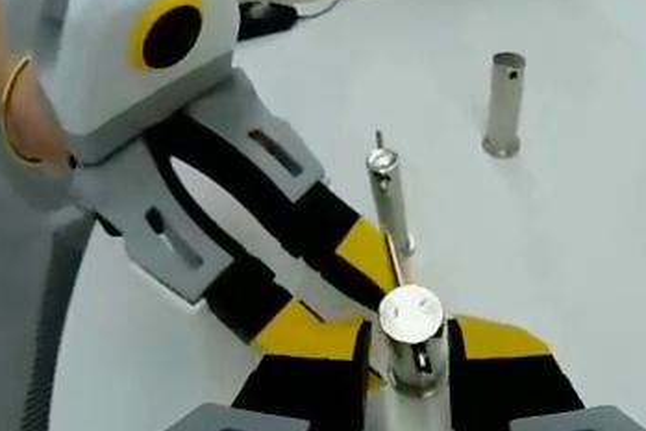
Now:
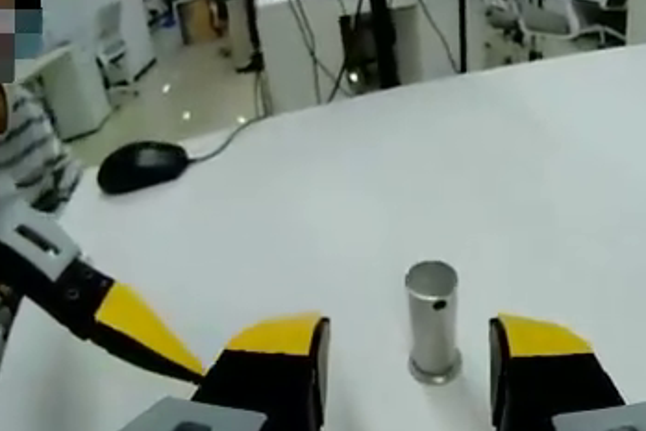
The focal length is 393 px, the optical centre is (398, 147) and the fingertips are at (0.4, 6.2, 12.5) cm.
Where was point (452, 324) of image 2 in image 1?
[518, 105]
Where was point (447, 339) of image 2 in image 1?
[512, 118]
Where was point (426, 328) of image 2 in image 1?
[500, 102]
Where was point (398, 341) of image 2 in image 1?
[475, 132]
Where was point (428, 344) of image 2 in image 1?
[498, 121]
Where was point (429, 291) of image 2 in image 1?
[507, 65]
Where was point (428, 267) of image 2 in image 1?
[507, 56]
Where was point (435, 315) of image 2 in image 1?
[509, 85]
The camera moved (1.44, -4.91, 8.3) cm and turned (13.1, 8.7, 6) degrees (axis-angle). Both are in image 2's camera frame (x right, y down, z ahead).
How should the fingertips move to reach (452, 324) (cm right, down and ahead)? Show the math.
In image 1: (518, 105)
Lens distortion: too large to triangulate
Estimated depth ≈ 13.9 cm
Right of the camera ≈ 2.1 cm
Down from the camera ≈ 6.8 cm
Offset = (right, down, depth) − fingertips = (2.1, 6.8, 13.9) − (0.4, 6.2, 12.5) = (1.7, 0.6, 1.4) cm
Is that point where the fingertips would close? maybe
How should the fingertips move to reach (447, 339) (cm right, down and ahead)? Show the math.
In image 1: (512, 118)
Lens distortion: too large to triangulate
Estimated depth ≈ 14.1 cm
Right of the camera ≈ 1.9 cm
Down from the camera ≈ 7.6 cm
Offset = (right, down, depth) − fingertips = (1.9, 7.6, 14.1) − (0.4, 6.2, 12.5) = (1.5, 1.4, 1.6) cm
Is that point where the fingertips would close? no
